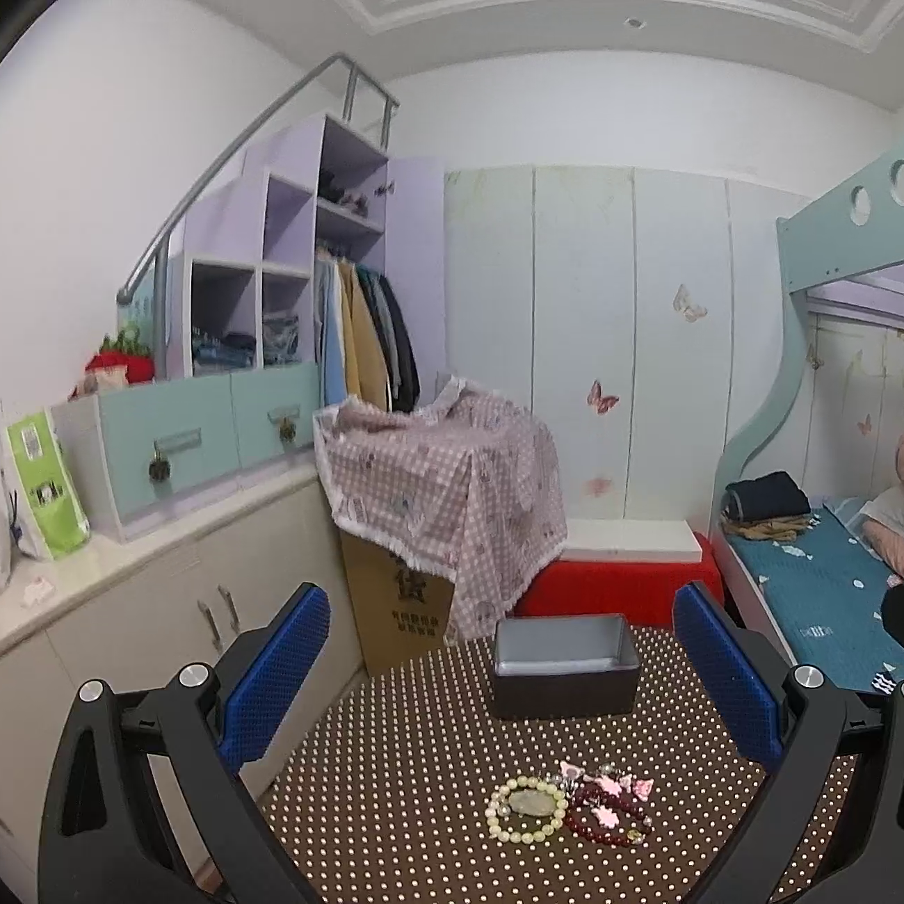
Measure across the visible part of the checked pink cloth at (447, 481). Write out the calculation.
True size ~ 74.1 cm
Edge pixels: (378, 408), (536, 576)
Size in pixels = sqrt((536 - 378)**2 + (576 - 408)**2) = 231 px
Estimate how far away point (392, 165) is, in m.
1.489
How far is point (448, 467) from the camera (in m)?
1.020
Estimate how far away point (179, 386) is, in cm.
71.9
